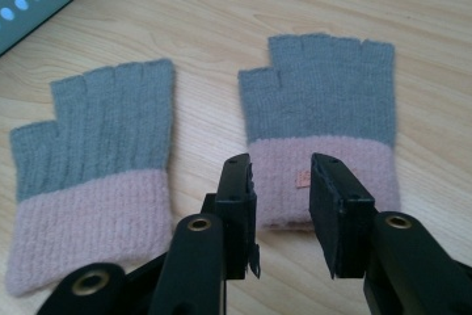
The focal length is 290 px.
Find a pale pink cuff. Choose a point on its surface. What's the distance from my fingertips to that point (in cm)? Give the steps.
Where the fingertips would meet: at (278, 179), depth ≈ 11.2 cm
Pale pink cuff: at (100, 221), depth ≈ 16.8 cm
Ahead = object depth − fingertip depth = 16.8 − 11.2 = 5.6 cm
Right of the fingertips ≈ -10.1 cm
Down from the fingertips ≈ 2.9 cm
Straight-line distance = √(ahead² + right² + down²) = √(5.6² + (-10.1)² + 2.9²) = 11.9 cm
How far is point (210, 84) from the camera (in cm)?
21.6
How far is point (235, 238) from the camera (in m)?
0.076
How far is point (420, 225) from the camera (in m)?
0.069
